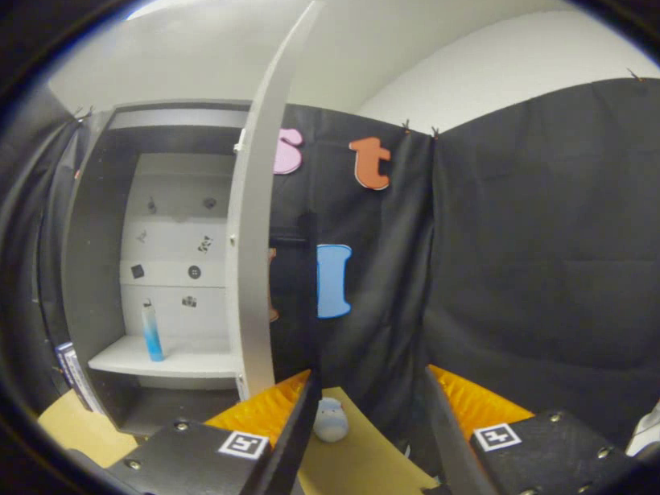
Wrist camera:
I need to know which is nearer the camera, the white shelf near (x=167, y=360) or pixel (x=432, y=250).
white shelf near (x=167, y=360)
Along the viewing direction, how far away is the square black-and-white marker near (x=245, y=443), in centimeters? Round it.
6
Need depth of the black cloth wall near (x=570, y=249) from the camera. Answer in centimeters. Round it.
52
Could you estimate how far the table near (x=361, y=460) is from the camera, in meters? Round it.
0.43
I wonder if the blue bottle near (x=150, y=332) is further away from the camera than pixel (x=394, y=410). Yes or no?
no
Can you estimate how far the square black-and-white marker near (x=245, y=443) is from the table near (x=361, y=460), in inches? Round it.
25
